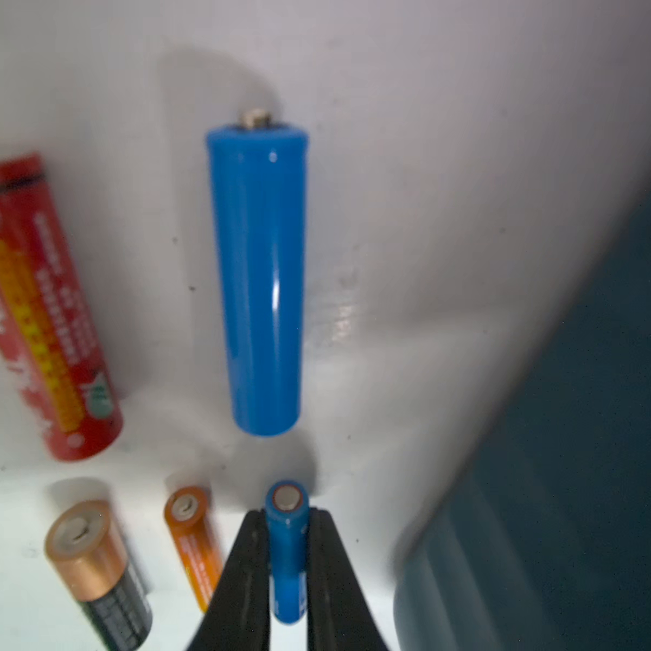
**Question:** How long is the blue battery seen at <272, 290> at its longest point?
**Answer:** 4.9 cm

**Question:** Grasp planning: width of the blue battery seen at <272, 290>?
**Answer:** 1.2 cm

**Question:** For this image, determine the depth of the black-and-copper battery seen at <87, 554>.
**Answer:** 8.1 cm

**Question:** What distance separates the thin orange battery seen at <188, 503> from the camera?
**Answer:** 8.8 cm

